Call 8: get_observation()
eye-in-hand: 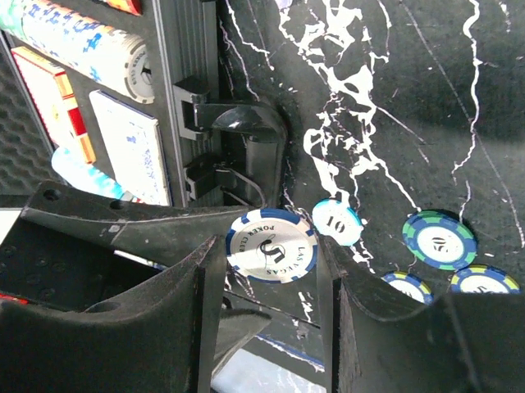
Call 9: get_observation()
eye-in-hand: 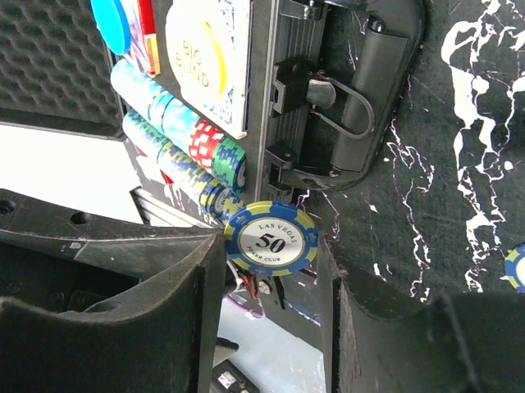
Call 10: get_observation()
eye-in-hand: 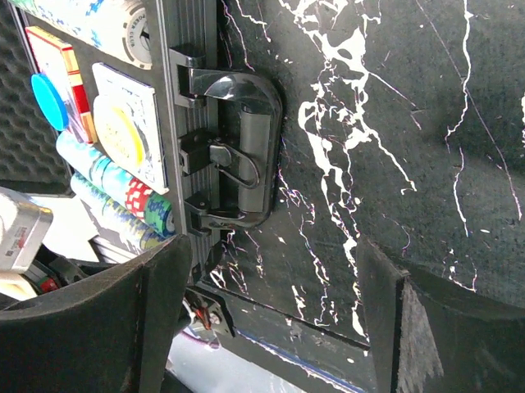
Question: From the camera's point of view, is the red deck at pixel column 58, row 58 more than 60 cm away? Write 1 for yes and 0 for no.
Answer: 0

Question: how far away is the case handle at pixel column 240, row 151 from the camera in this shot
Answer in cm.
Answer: 25.7

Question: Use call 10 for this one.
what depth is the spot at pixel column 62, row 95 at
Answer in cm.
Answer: 33.4

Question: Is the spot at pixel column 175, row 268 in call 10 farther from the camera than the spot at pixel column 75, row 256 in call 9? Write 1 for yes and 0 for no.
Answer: 0

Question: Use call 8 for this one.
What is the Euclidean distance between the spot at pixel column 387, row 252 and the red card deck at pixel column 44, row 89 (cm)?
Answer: 30.8

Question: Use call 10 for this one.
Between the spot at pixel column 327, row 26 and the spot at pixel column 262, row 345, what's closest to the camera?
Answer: spot at pixel column 327, row 26

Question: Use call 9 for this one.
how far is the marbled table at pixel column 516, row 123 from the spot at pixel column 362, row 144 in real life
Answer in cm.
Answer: 8.0

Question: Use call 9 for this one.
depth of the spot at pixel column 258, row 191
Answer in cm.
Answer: 26.3

